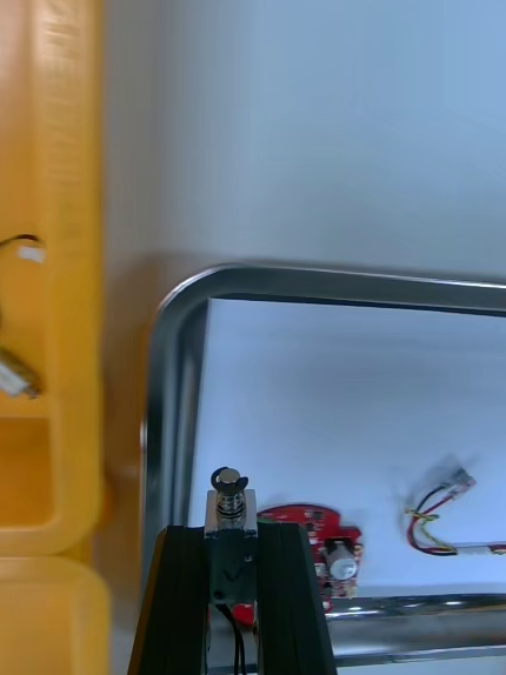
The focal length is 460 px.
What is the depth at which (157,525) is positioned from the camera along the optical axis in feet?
0.770

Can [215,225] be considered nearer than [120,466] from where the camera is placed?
Yes

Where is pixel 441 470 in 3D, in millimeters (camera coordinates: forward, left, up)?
(282, -113, -80)

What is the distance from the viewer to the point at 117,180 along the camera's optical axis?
0.628ft

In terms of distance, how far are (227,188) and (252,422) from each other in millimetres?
120

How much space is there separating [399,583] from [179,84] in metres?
0.330

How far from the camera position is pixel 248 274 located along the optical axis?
7.30 inches

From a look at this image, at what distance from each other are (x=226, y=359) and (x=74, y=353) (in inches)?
3.66

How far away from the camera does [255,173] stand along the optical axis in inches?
7.82

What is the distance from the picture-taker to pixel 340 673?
0.359 metres

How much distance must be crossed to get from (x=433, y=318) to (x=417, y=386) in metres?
0.040

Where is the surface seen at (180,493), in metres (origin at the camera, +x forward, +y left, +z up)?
(0.256, 0.040, -0.086)

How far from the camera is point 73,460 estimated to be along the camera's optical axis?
0.535ft

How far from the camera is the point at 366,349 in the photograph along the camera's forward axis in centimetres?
23.9

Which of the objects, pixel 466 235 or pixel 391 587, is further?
pixel 391 587

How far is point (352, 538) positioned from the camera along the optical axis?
289 millimetres

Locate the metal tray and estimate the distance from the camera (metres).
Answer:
(171, 346), 0.197 metres
